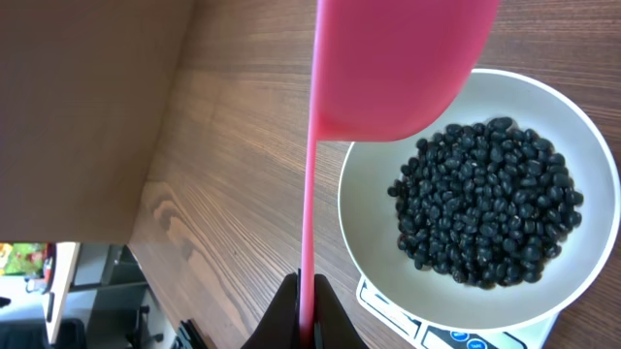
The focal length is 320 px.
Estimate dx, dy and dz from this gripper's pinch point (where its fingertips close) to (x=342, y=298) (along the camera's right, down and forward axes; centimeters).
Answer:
(4.1, 11.1, 27.3)

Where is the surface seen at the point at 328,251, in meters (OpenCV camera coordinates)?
(0.026, 0.096, 0.391)

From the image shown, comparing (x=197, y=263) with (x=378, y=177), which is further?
(x=197, y=263)

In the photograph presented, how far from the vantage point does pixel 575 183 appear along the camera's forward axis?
19.9 centimetres

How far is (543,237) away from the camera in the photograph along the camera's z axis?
20.9cm

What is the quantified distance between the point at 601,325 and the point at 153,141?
0.874 meters

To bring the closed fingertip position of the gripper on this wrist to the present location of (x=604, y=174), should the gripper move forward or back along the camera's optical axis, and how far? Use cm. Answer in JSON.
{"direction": "forward", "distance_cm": 6.4}

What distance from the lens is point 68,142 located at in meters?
0.701

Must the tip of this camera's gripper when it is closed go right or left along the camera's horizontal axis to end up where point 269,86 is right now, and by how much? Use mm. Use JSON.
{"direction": "left", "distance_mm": 62}

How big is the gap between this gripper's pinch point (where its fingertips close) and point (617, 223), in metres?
0.155

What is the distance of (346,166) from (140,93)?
2.278ft

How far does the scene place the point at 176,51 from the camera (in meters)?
0.782

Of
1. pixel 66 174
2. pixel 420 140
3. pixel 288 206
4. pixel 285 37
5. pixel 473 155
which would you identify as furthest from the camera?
pixel 66 174

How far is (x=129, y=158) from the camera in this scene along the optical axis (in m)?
0.796

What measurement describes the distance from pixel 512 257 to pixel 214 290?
47.5 cm

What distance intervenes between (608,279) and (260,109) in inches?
18.12

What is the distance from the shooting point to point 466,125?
25.1 cm

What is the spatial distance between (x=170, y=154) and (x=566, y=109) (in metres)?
0.746

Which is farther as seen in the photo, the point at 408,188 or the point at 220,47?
the point at 220,47

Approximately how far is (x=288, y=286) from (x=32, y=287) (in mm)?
2639

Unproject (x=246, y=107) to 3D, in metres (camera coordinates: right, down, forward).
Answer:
(-0.106, -0.118, 0.555)

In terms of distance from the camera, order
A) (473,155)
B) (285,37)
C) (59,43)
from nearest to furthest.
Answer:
(473,155) → (285,37) → (59,43)

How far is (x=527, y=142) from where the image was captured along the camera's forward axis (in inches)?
8.56

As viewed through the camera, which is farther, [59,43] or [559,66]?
[59,43]

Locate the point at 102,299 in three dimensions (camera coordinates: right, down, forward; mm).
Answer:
(-1567, 958, 2382)

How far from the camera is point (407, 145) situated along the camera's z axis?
27.8 centimetres

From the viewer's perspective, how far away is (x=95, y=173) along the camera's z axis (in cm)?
75.8
